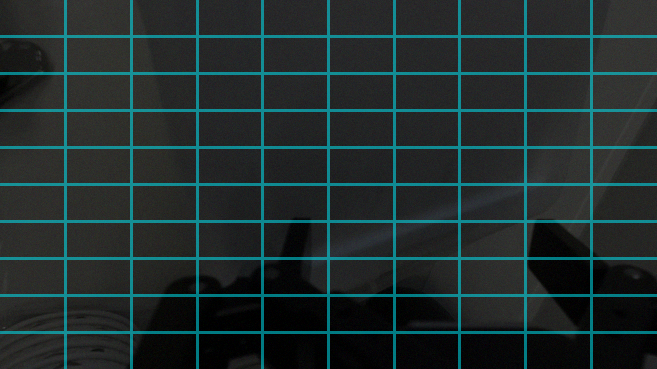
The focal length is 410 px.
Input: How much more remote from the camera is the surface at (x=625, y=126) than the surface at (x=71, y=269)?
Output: 0.056 meters
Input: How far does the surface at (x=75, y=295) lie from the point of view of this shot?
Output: 0.259 meters
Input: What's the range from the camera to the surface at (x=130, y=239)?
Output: 0.261 meters
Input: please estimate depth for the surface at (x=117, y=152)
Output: 0.236 meters
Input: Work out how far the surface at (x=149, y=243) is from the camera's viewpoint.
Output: 0.268 meters
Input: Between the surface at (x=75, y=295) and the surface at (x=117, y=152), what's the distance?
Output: 0.098 meters
